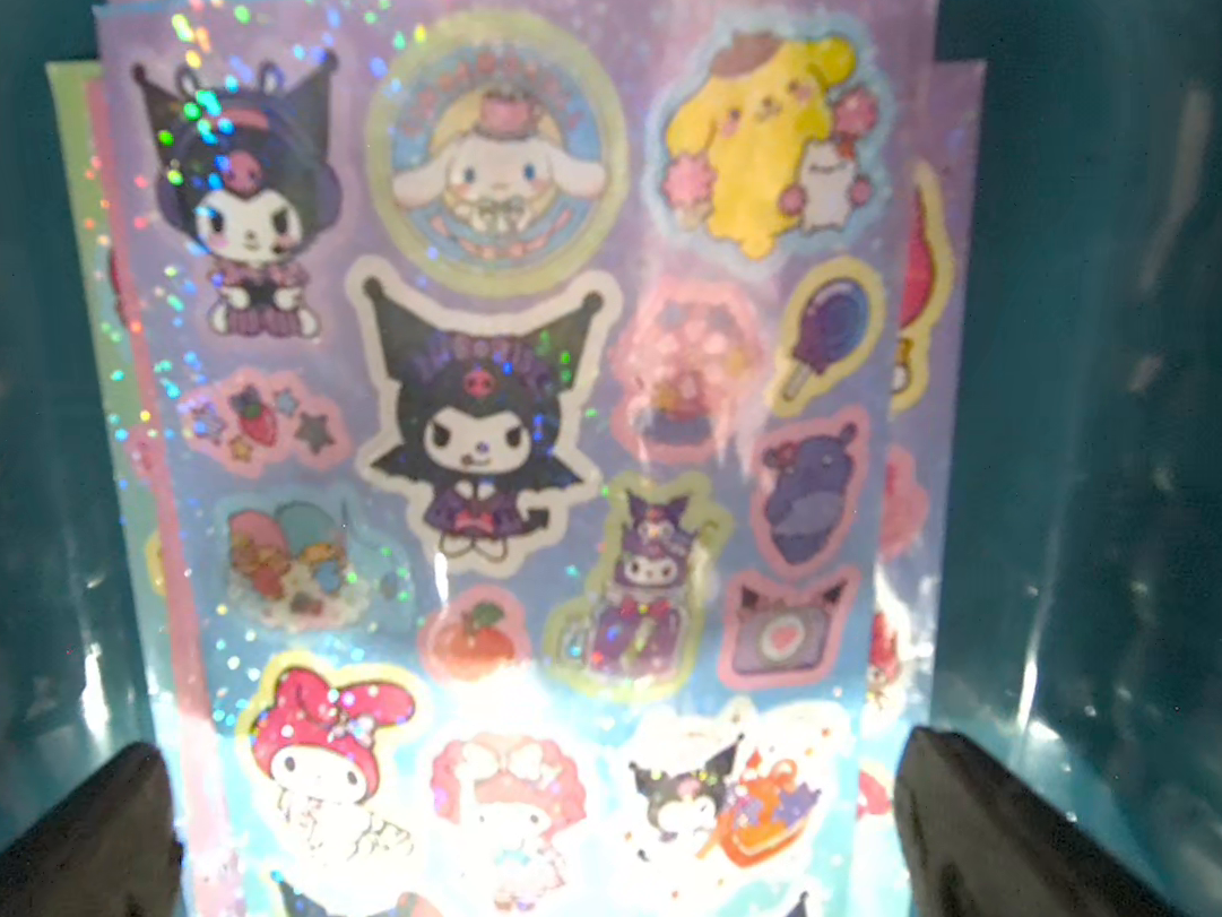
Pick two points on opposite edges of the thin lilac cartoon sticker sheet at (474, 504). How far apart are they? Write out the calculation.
Real size: about 8.1 cm
Edge pixels: (163, 504), (882, 504)
Size in pixels = 882 - 163 = 719 px
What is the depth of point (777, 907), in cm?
10.2
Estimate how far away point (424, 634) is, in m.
0.087
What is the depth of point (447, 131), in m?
0.075
